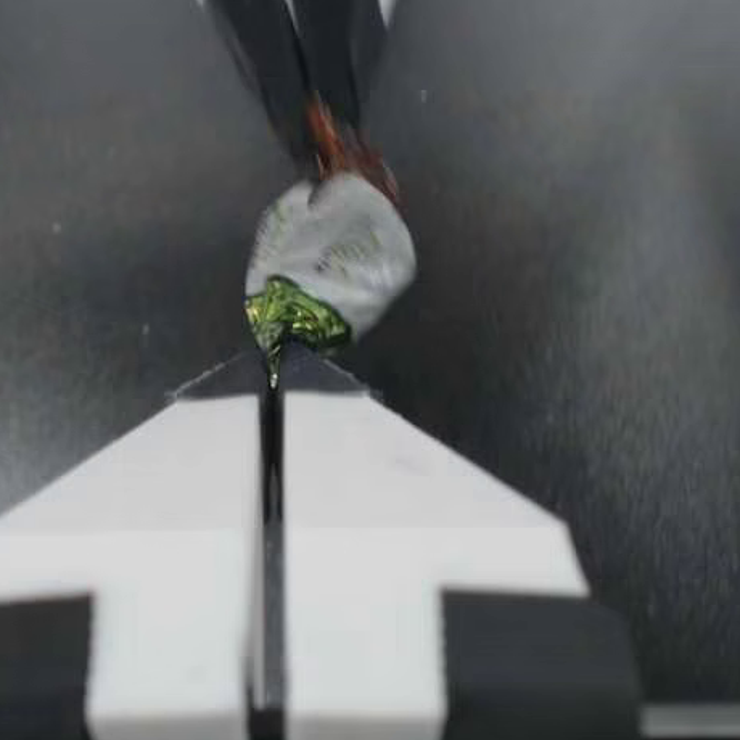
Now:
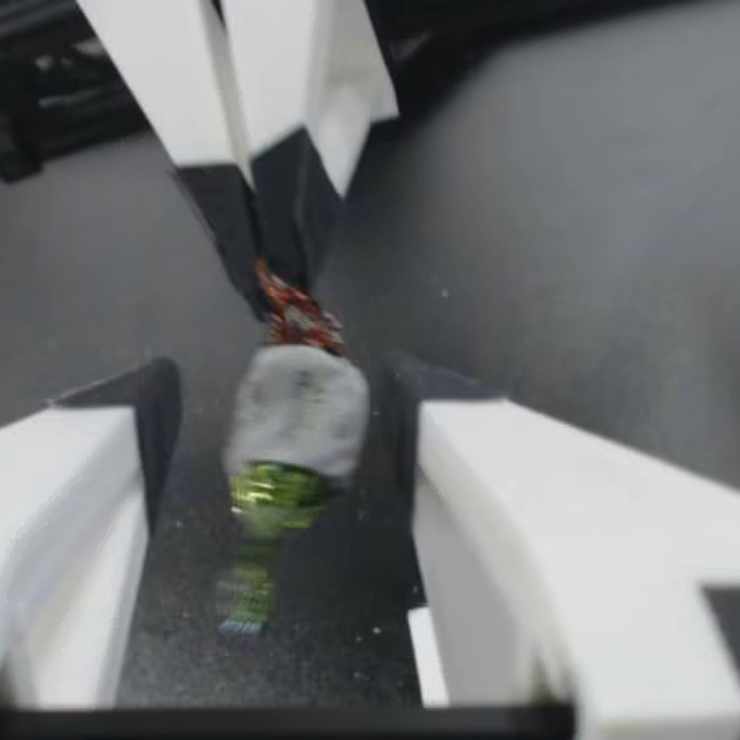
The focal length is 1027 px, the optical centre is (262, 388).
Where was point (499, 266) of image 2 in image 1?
[481, 67]
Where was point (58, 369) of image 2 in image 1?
[16, 167]
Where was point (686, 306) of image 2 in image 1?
[670, 118]
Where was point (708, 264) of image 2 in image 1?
[697, 73]
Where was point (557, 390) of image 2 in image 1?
[533, 204]
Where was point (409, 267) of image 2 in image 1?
[386, 66]
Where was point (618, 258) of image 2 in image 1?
[605, 63]
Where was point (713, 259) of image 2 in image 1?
[702, 68]
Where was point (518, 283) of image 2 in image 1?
[500, 88]
